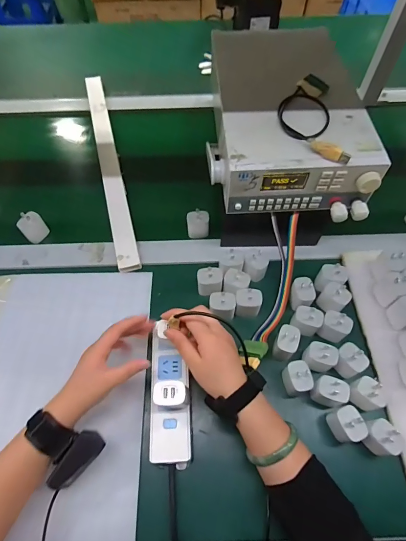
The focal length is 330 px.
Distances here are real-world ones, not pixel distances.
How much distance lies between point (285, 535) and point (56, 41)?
1393 mm

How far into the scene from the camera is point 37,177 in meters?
1.068

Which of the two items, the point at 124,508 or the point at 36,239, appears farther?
the point at 36,239

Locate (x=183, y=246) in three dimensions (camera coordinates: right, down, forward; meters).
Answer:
(-0.038, -0.046, 0.627)

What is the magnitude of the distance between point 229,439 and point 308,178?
37.5cm

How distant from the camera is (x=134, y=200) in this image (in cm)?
83.1

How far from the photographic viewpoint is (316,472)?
39.8 centimetres

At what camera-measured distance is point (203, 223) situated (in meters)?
0.601

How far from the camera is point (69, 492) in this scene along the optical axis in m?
0.412

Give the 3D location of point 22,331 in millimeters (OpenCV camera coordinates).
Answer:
(-282, 96, 509)

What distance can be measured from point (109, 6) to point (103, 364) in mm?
2205

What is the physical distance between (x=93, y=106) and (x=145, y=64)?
55.2cm

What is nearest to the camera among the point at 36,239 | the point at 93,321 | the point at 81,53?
the point at 93,321

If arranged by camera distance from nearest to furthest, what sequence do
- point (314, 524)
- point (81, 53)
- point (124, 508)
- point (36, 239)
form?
point (314, 524)
point (124, 508)
point (36, 239)
point (81, 53)

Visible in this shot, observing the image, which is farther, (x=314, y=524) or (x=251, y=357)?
(x=251, y=357)

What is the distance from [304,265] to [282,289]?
6.2 cm

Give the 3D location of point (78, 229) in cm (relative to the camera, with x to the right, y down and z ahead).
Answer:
(-45.7, -15.1, 119.5)

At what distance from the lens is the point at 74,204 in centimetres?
116.0

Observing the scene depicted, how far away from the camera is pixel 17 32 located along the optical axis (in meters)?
1.018

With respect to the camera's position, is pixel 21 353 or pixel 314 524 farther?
pixel 21 353

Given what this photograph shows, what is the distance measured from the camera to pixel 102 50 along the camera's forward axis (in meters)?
1.139

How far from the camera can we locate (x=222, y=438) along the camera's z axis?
452 mm

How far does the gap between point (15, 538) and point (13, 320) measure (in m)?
0.281
